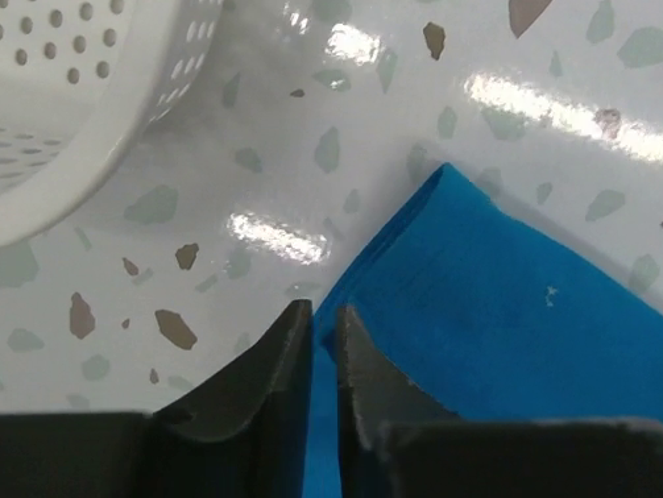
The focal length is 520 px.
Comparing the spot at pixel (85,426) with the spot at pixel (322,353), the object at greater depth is the spot at pixel (322,353).
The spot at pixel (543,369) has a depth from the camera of 19.3 centimeters.
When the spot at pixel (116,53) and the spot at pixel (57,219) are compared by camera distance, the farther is the spot at pixel (116,53).
